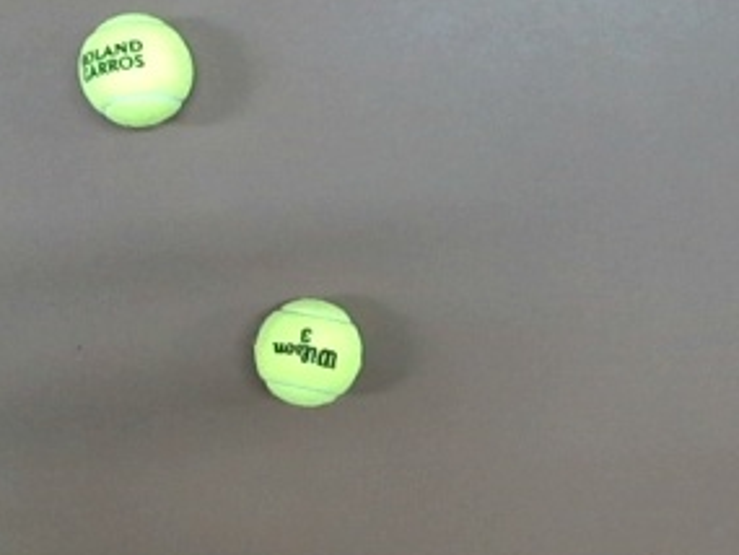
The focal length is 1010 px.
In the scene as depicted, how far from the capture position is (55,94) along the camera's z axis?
65.9 centimetres

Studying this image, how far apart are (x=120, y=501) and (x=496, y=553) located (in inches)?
10.43

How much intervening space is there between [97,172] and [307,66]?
0.156m

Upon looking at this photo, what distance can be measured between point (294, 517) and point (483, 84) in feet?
1.067

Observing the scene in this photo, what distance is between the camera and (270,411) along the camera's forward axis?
69.7 cm

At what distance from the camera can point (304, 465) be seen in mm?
703

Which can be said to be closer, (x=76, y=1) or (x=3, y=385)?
(x=76, y=1)

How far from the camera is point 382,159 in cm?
65.7

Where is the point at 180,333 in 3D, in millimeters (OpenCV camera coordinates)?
(-127, 37, 688)

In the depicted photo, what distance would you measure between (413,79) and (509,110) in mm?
66

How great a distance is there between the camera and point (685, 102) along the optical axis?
25.15 inches

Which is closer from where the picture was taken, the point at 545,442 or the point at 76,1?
the point at 76,1

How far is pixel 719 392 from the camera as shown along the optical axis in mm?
677

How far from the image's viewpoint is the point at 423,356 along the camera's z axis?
683mm

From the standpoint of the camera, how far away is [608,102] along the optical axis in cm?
64.1

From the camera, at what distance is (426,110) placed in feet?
2.129

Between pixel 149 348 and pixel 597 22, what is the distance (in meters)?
0.369

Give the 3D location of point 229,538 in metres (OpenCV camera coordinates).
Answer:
(-0.097, 0.182, 0.717)

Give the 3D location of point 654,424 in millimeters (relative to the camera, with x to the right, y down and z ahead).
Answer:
(196, 100, 685)

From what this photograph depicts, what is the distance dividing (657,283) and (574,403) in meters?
0.099
